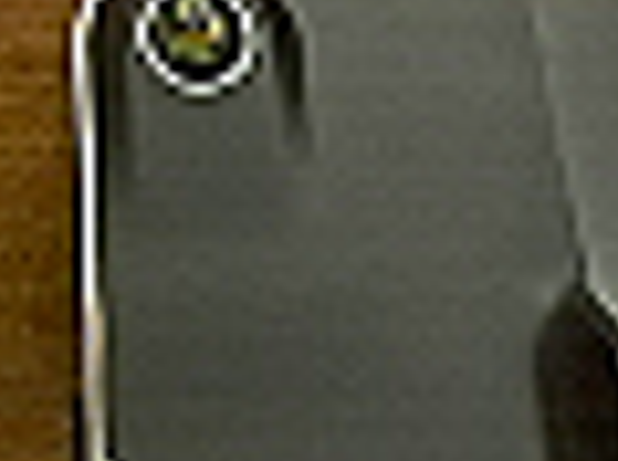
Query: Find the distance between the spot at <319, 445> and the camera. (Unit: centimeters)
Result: 41.4 centimeters
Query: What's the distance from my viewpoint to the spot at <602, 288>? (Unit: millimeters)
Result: 476 millimeters
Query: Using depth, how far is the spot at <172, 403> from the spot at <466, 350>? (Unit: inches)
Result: 5.1 inches
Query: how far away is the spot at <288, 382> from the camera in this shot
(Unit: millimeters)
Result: 423 millimeters
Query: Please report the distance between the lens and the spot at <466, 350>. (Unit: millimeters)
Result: 428 millimeters
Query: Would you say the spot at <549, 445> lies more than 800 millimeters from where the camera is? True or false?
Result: false
